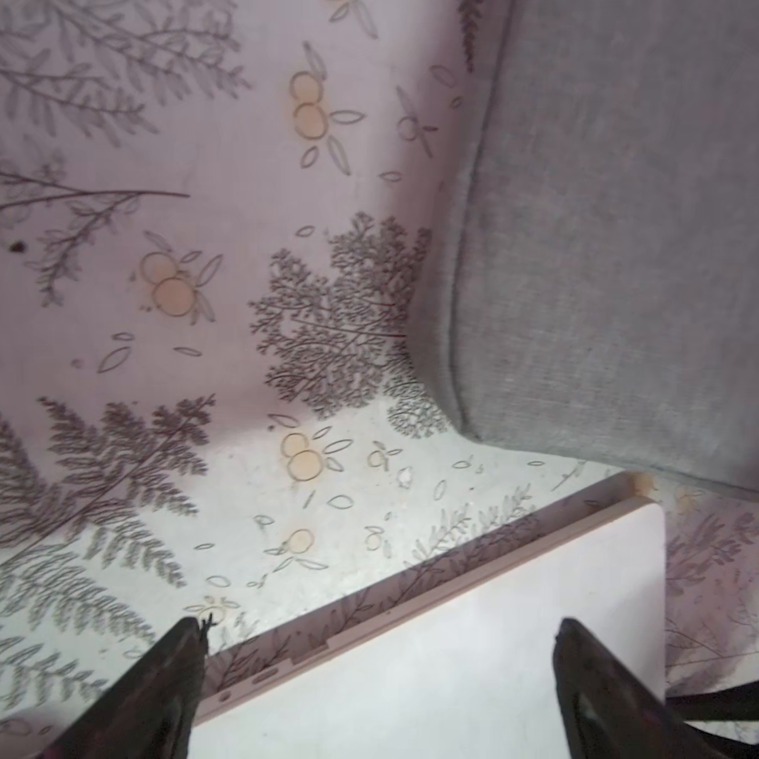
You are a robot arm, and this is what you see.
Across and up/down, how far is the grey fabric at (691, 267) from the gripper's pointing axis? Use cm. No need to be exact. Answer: 10 centimetres right, 6 centimetres up
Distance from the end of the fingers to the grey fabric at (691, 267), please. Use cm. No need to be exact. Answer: 14 centimetres
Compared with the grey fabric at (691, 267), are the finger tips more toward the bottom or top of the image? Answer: bottom
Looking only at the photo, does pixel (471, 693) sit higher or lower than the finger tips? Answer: lower
